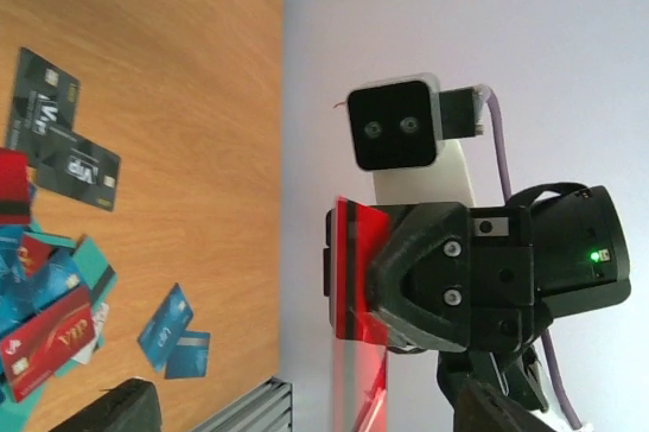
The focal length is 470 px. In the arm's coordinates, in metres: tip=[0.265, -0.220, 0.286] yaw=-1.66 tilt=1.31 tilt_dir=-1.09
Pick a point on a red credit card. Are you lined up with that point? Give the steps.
Red credit card: pixel (35, 350)
Spot straight below the gripper: left of the picture
Gap right in the picture ≈ 0.171 m
Gap up in the picture ≈ -0.026 m
Picture right, in the arm's axes = (cos(yaw), sin(yaw)) = (cos(-1.66), sin(-1.66)) = (-0.089, -0.996)
Picture up, in the arm's axes = (-sin(yaw), cos(yaw)) = (0.996, -0.089)
Move = gap right × picture right + gap up × picture up = 0.171 × (-0.089, -0.996) + (-0.026) × (0.996, -0.089) = (-0.041, -0.168) m
Goal = tip + move = (0.265, -0.220) + (-0.041, -0.168) = (0.224, -0.388) m
Length of the move = √((-0.041)² + (-0.168)²) = 0.173 m
Lined up (within 0.02 m)? 0.173 ≥ 0.02, so no
